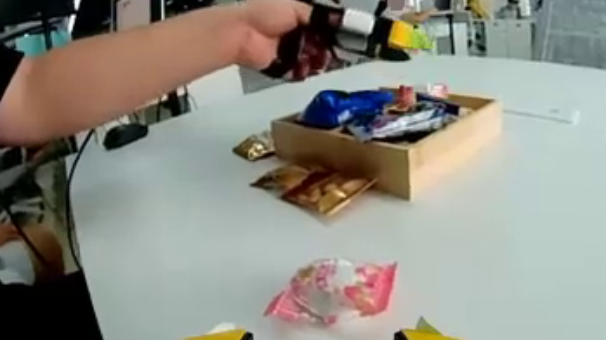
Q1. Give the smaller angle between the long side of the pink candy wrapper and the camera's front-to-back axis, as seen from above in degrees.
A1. 83 deg

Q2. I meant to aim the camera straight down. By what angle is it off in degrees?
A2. 68 deg

